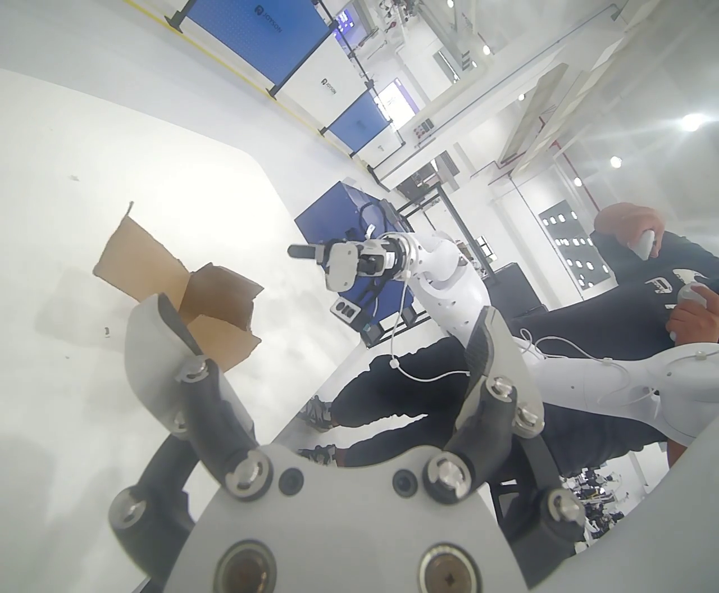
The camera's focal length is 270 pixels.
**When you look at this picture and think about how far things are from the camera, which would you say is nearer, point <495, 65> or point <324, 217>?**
point <324, 217>

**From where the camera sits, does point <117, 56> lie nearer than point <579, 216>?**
yes

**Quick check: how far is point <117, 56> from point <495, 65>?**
about 5.87 metres

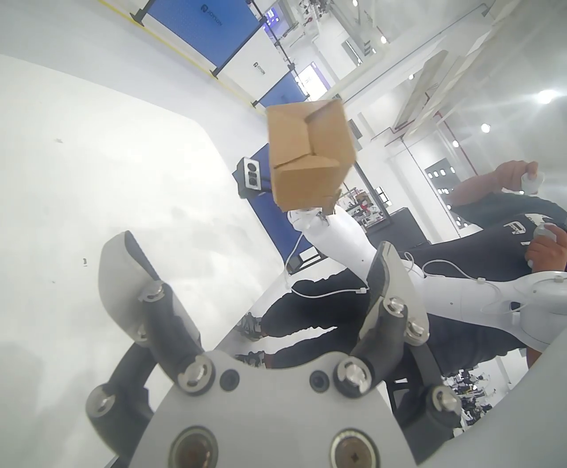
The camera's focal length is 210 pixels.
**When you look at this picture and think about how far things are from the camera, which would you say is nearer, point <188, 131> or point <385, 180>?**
point <188, 131>

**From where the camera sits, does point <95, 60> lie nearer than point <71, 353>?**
no

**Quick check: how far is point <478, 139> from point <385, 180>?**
about 2.42 metres

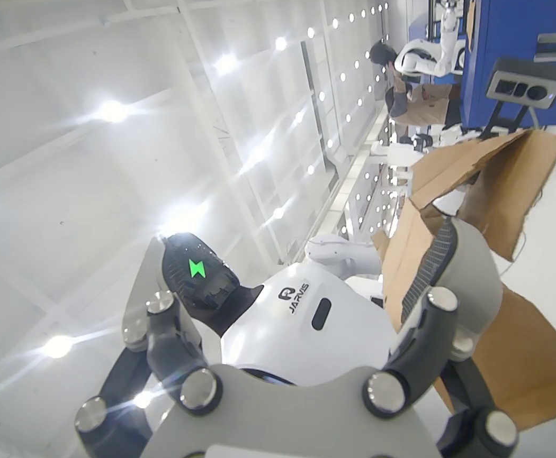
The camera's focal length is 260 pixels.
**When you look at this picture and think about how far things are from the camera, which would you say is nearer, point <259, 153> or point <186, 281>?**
point <186, 281>

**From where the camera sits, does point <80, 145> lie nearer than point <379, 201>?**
yes

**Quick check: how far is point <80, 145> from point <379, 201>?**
about 6.44 metres

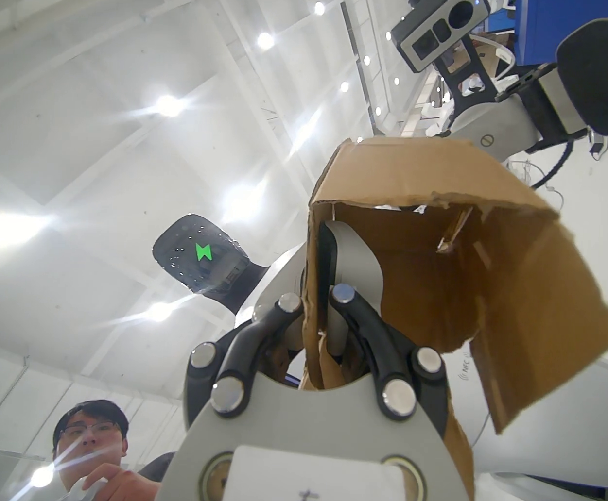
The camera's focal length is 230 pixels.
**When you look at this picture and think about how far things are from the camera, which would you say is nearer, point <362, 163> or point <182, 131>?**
point <362, 163>

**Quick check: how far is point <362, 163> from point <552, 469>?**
about 0.44 metres

